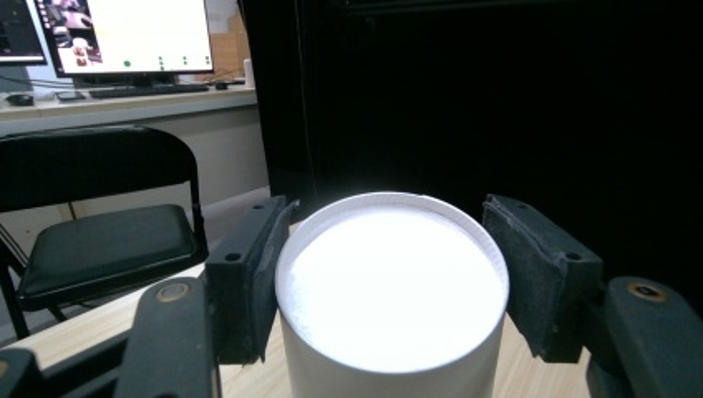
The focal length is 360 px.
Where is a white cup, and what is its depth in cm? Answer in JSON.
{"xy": [390, 291], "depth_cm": 8.1}
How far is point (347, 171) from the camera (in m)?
1.478
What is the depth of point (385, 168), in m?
1.342
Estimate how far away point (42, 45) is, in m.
1.329
